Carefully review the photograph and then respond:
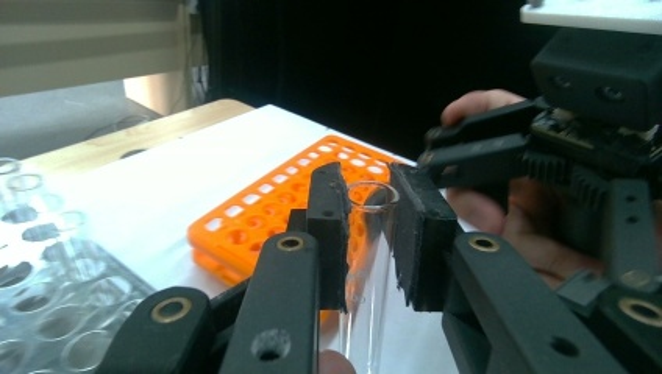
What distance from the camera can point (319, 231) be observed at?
82 millimetres

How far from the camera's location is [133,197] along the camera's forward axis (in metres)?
0.354

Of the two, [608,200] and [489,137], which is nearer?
[608,200]

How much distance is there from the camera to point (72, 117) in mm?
1785

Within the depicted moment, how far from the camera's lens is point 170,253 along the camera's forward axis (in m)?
0.301

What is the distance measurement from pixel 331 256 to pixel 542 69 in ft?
0.373

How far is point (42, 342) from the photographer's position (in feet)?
0.506

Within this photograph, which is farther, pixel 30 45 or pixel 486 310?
pixel 30 45

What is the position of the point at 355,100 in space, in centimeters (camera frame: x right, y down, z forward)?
(8.9, -31.3, 122.6)

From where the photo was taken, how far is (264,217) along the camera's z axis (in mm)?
289

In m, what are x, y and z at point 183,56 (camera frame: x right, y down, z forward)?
(-0.727, -0.645, 1.667)

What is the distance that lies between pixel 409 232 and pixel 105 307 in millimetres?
169

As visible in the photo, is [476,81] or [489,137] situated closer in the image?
[489,137]

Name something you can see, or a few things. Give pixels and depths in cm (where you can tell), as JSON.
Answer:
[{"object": "orange rack", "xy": [266, 211], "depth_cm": 30.1}, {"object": "clear glass test tube", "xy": [364, 264]}]

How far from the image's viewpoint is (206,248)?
25.7cm

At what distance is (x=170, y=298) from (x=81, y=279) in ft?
0.541

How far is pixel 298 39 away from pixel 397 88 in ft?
1.423

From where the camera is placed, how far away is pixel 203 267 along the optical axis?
10.96 inches
